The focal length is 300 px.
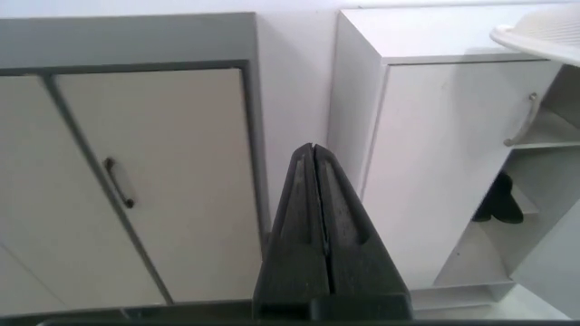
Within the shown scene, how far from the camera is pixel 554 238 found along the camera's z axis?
2.267ft

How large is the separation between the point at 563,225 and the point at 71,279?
44.34 inches

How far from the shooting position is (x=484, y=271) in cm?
83.6

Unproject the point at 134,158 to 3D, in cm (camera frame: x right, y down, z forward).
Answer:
(-24.4, -1.4, 46.7)

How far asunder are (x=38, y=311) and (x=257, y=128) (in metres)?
0.777

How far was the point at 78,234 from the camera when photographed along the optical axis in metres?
0.574

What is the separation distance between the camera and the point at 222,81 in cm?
39.7

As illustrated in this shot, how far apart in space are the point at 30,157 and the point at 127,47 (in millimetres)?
230

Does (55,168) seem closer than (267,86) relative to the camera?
Yes

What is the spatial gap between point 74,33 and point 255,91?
1.079 feet

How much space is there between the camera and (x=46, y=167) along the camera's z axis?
18.41 inches

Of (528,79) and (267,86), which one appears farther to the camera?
(267,86)

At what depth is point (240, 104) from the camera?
0.420 metres

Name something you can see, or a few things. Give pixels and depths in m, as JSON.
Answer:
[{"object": "flat white shelf", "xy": [553, 135], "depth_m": 0.609}, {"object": "curved metal handle", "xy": [530, 119], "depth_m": 0.461}, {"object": "black slippers", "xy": [500, 197], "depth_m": 0.740}]

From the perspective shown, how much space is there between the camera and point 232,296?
0.768 metres

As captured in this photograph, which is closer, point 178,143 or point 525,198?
point 178,143

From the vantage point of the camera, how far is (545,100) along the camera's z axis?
0.694 m

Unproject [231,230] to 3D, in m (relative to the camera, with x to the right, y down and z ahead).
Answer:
(-0.115, 0.128, 0.594)
